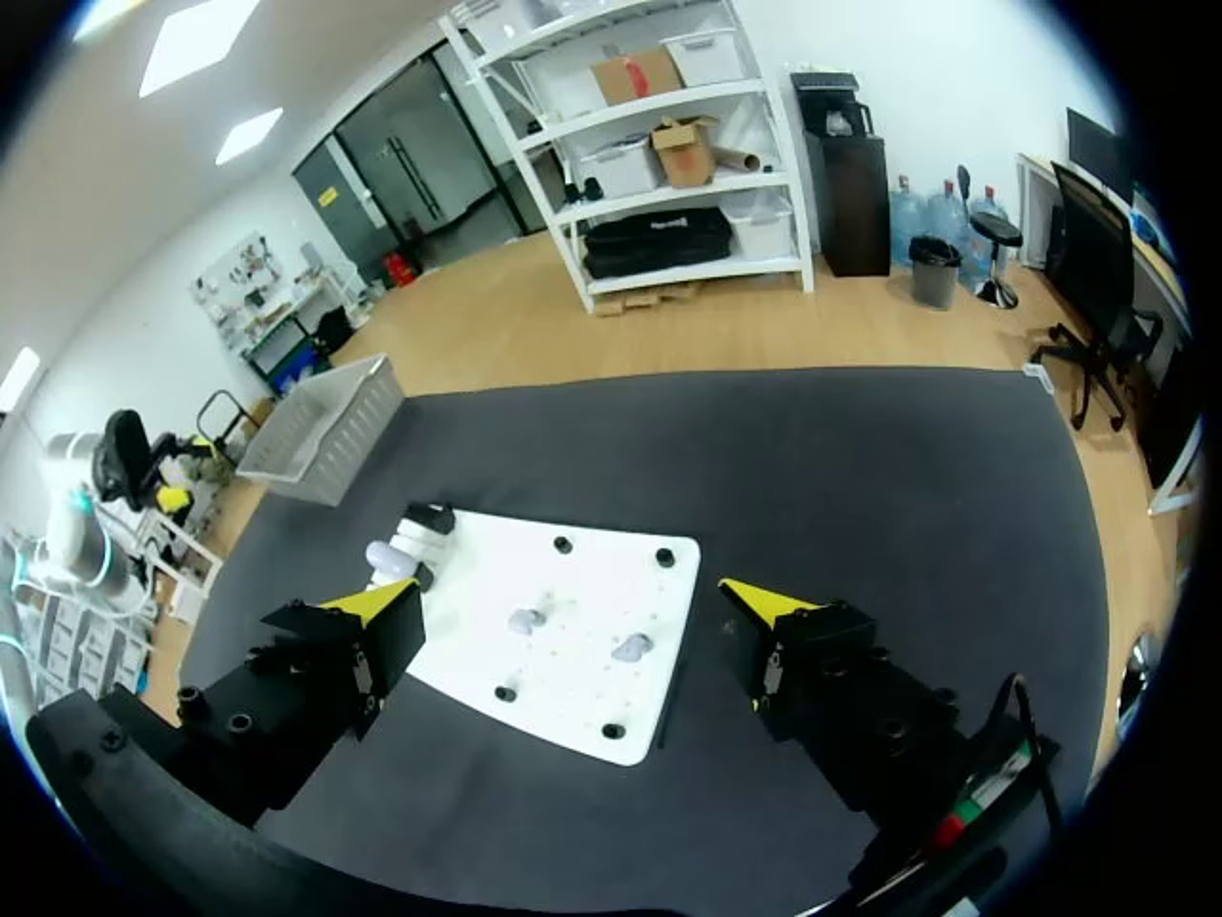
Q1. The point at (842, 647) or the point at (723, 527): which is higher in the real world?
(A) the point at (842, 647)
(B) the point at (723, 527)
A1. A

